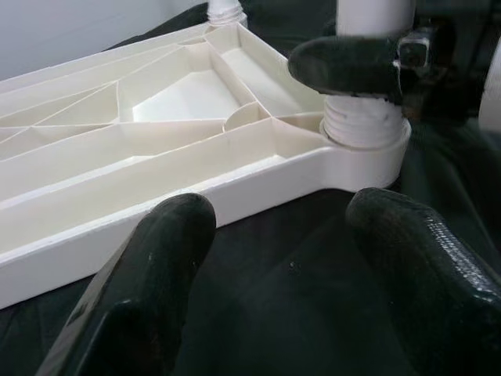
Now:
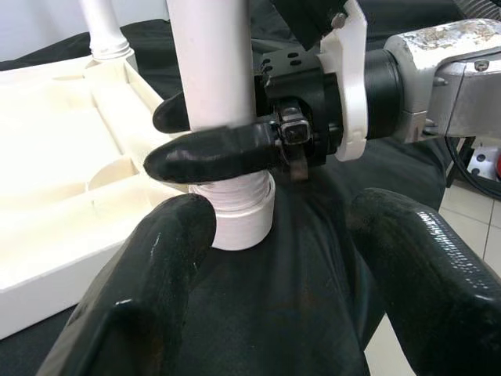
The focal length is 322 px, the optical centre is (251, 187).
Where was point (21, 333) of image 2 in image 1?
hidden
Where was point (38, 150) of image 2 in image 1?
[167, 106]
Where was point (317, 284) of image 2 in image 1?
hidden
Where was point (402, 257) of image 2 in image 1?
on the gripper
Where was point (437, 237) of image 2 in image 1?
on the gripper
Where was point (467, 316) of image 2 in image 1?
on the gripper
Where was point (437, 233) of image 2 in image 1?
on the gripper
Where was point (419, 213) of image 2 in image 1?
on the gripper
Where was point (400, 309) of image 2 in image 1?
on the gripper
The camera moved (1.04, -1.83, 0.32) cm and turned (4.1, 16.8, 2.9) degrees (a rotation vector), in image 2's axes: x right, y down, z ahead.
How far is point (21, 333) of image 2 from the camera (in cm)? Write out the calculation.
Same point in image 1: hidden, so can't triangulate
Depth by eye ≈ 17.9 cm
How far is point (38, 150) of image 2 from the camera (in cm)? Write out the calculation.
Same point in image 1: (167, 106)
Lens distortion: small
Without the rotation = (167, 106) rotated by (-4.1, -16.8, -2.9) degrees = (53, 129)
Parallax in y = 129 - 150 = -21 px
Pixels from centre = 129 - 187 = -58 px
Depth = (focal length * move down - pixels from centre * move ahead) / parallax = (322 * (-1.83) - (-58) * 0.32) / (-21) = (-589.26 - (-18.56)) / (-21) = -570.7 / (-21) = 27.2 cm
